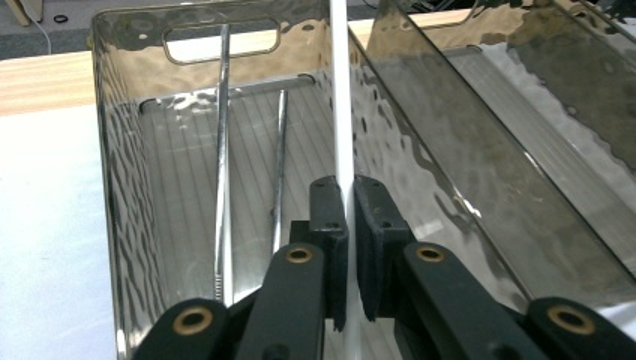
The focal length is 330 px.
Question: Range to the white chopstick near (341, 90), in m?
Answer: 0.113 m

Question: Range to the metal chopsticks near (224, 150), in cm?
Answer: 23.8 cm

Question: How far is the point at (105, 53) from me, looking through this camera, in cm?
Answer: 19.5 cm

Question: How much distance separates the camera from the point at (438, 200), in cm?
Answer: 17.3 cm

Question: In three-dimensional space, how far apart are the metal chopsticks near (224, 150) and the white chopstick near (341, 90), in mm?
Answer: 147 mm

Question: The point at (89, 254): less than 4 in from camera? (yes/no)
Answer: No

